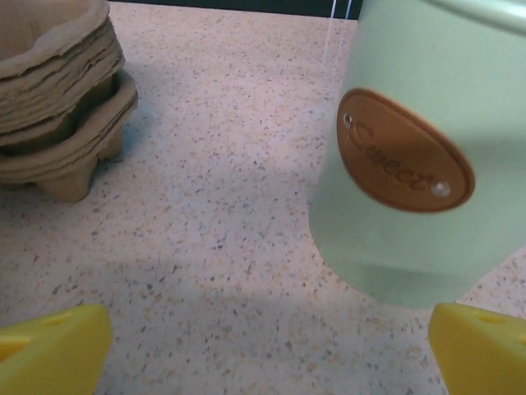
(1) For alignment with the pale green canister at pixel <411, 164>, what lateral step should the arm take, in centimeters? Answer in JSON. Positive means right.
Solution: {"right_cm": 4.7}
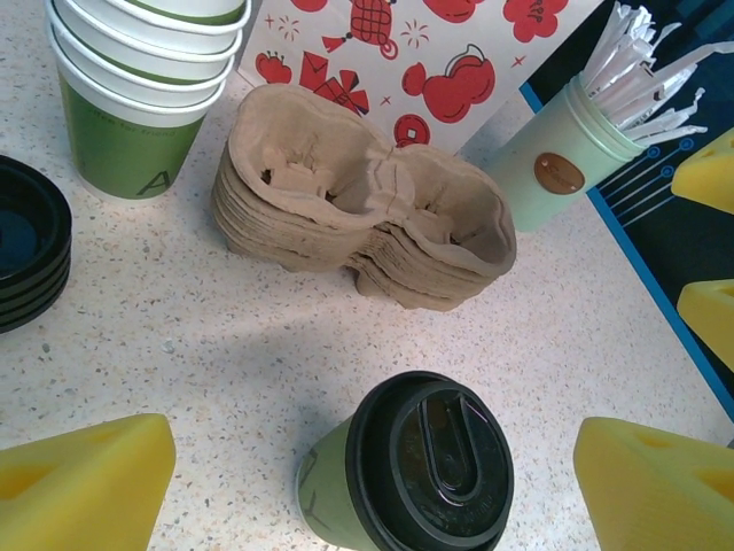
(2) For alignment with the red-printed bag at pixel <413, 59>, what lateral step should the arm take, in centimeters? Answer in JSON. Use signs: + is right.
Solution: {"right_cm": 3.0}
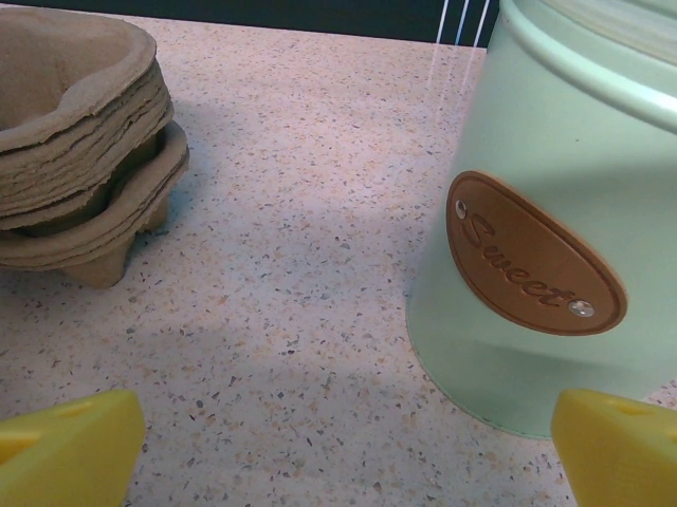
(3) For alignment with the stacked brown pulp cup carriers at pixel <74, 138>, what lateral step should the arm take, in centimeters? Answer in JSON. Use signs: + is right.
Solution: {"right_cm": -8.9}
